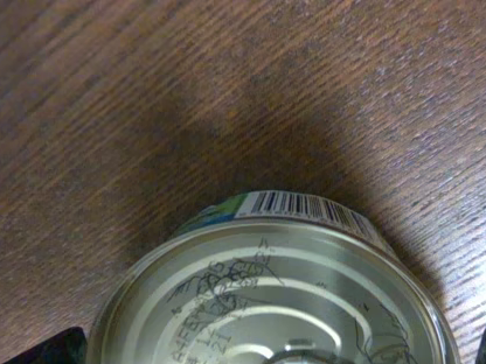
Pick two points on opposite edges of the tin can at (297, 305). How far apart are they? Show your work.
Actual span ≈ 6.8 cm
Opposite edges: (105, 305), (435, 305)
Apparent span = 435 − 105 = 330 px
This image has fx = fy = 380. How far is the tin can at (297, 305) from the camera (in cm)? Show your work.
Distance = focal length × actual span ÷ apparent span = 380 × 6.8 ÷ 330 = 7.8 cm
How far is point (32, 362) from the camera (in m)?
0.074
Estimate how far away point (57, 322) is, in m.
0.113
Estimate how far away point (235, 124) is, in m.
0.096
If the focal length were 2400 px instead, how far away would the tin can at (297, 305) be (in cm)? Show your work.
Distance = focal length × actual span ÷ apparent span = 2400 × 6.8 ÷ 330 = 49.5 cm
